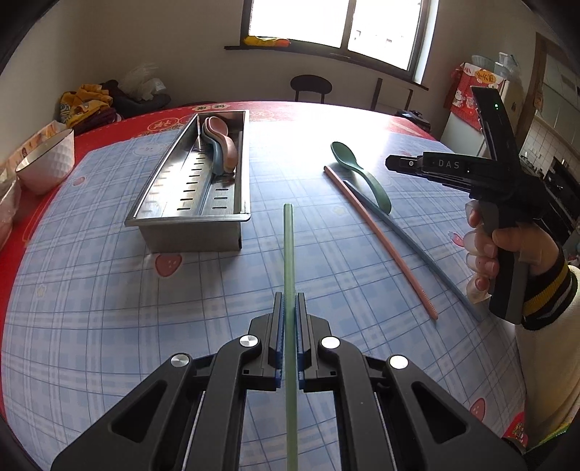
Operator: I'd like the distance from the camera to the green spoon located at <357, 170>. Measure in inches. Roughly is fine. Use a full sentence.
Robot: The camera sees the green spoon located at <357, 170> at a depth of 11 inches.
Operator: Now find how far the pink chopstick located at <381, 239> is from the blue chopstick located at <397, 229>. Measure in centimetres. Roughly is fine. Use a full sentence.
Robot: The Euclidean distance from the blue chopstick located at <397, 229> to the pink chopstick located at <381, 239> measures 3 centimetres.
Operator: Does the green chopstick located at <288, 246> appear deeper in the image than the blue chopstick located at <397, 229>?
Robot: Nope
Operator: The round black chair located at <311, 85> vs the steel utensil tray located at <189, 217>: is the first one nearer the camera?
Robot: Nope
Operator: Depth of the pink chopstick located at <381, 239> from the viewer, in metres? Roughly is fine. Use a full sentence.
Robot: The distance from the camera to the pink chopstick located at <381, 239> is 0.21 metres.
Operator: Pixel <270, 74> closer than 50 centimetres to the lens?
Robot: Nope
